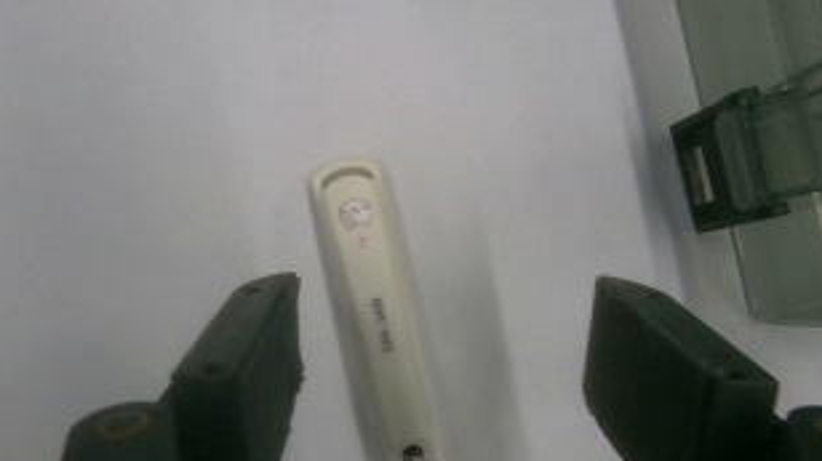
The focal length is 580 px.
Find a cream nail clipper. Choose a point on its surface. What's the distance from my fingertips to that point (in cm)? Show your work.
Where the fingertips would meet: pixel (437, 310), depth ≈ 11.2 cm
Cream nail clipper: pixel (356, 211), depth ≈ 12.7 cm
Forward = object depth - fingertip depth = 12.7 - 11.2 = 1.5 cm
Right of the fingertips ≈ -1.6 cm
Down from the fingertips ≈ -2.1 cm
Straight-line distance = sqrt(forward^2 + right^2 + down^2) = sqrt(1.5^2 + (-1.6)^2 + (-2.1)^2) = 3.0 cm
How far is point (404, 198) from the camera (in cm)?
13.4
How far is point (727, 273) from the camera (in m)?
0.141
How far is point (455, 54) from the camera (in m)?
0.136
